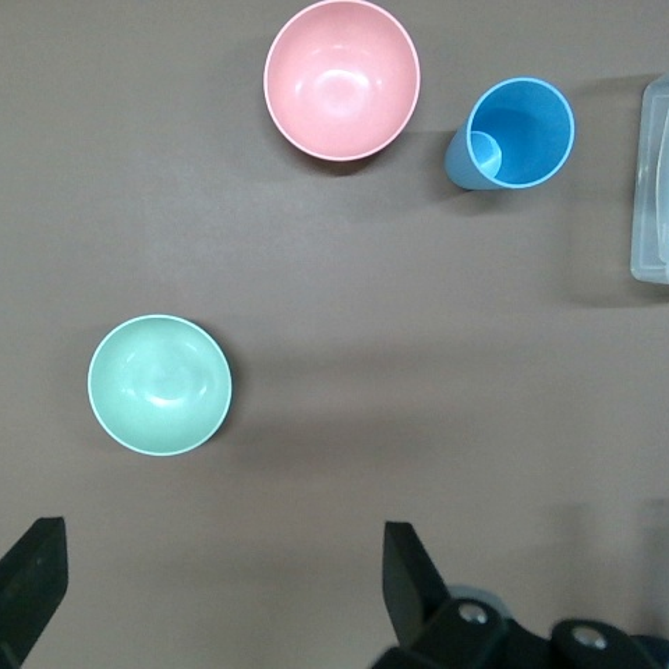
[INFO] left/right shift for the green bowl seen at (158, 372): left: 9.6 cm
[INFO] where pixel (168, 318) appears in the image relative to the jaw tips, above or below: above
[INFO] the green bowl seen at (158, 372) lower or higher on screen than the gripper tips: higher
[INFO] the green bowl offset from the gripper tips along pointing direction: 39.2 cm
